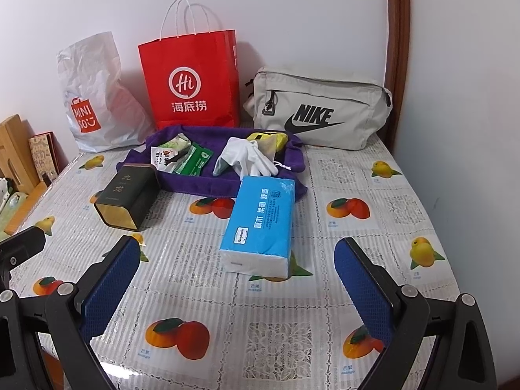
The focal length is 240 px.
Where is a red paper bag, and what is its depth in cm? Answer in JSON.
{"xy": [192, 76], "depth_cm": 55.1}
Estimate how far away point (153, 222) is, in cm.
41.0
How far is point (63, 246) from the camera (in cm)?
35.8
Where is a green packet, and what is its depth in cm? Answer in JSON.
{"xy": [198, 156], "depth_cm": 54.2}
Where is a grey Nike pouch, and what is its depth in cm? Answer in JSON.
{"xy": [334, 113], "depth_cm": 52.6}
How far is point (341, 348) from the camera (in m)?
0.21
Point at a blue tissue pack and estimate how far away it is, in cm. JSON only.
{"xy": [255, 246], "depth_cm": 29.0}
